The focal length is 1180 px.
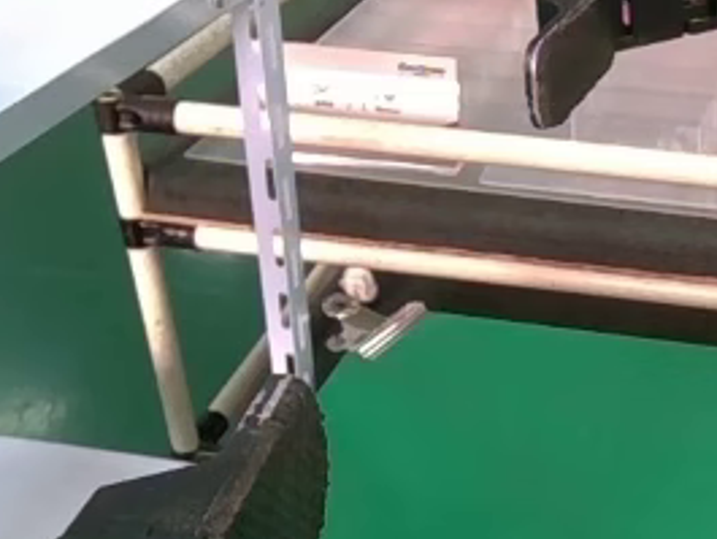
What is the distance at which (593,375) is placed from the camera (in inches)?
31.42

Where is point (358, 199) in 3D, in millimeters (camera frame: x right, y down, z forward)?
(5, -62, 1080)

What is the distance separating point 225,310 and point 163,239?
1071mm

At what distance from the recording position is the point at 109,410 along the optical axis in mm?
2142

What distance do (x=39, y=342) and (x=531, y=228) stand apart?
59.55 inches

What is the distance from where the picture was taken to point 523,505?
0.689 metres

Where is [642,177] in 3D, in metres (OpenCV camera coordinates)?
(0.231, -0.076, 0.946)

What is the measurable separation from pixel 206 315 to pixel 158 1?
1.631 meters

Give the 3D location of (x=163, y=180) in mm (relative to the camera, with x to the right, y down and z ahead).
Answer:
(-169, -80, 1163)

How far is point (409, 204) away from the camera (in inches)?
41.95

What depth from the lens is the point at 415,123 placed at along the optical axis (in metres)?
1.119

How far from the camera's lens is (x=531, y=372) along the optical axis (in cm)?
80.9

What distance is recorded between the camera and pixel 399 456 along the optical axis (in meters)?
0.740

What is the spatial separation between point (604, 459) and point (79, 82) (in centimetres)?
37.3

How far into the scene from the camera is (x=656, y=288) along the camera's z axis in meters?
0.976

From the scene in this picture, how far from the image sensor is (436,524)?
0.684 m

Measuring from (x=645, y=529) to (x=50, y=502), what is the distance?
0.467 meters
